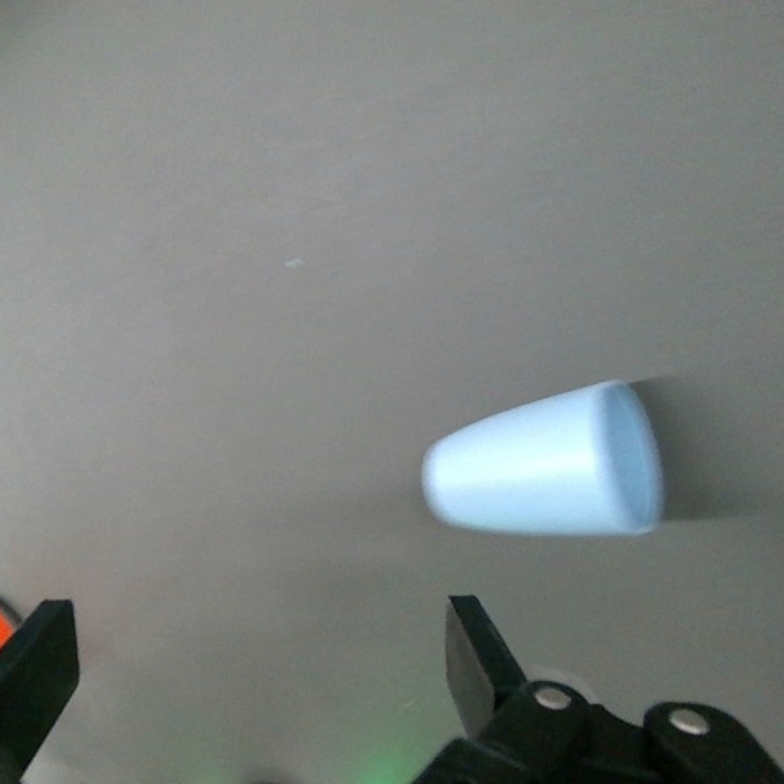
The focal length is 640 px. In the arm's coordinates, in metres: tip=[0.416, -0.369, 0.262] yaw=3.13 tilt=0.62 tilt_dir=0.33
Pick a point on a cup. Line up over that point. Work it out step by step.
Cup: pixel (546, 463)
Where the gripper would land: (516, 414)
Error right in the picture ≈ 0.024 m
Error up in the picture ≈ -0.014 m
Picture right, in the arm's axes = (cos(yaw), sin(yaw)) = (cos(3.13), sin(3.13)) = (-1.000, 0.012)
Picture up, in the arm's axes = (-sin(yaw), cos(yaw)) = (-0.012, -1.000)
Move = error right · picture right + error up · picture up = 0.024 · (-1.000, 0.012) + (-0.014) · (-0.012, -1.000) = (-0.024, 0.014) m
Target = tip + move = (0.416, -0.369) + (-0.024, 0.014) = (0.392, -0.355) m
Length of the move = √((-0.024)² + 0.014²) = 0.028 m
Lined up before the move (within 0.02 m)? 0.028 ≥ 0.02, so no
